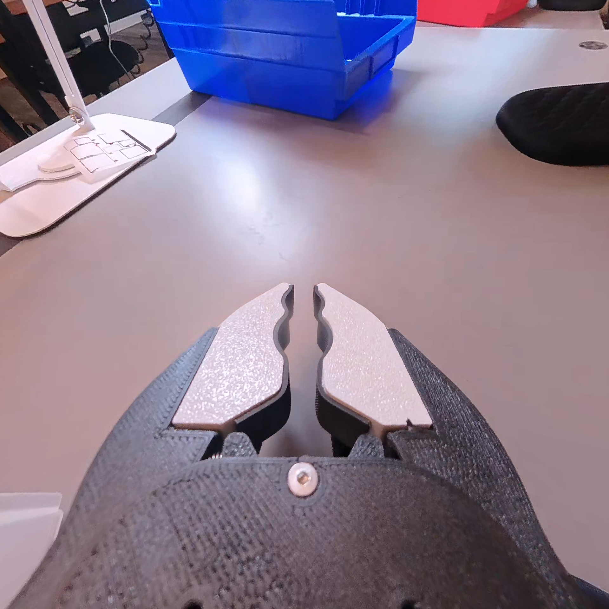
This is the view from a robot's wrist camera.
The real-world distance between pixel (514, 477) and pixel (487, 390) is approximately 4.4 inches.
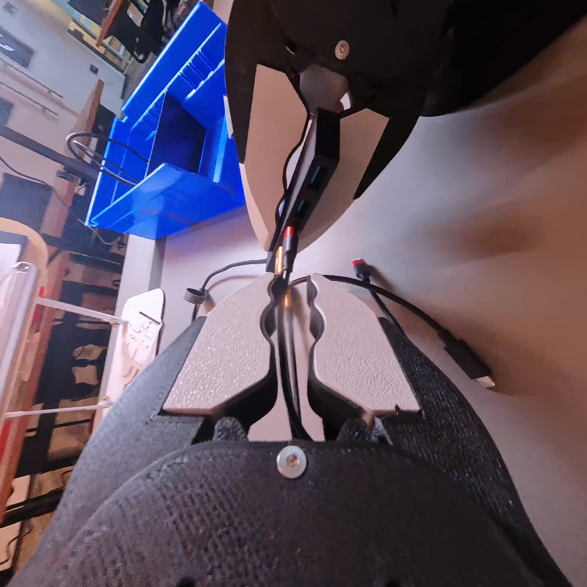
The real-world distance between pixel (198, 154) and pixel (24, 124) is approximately 209.0 inches.
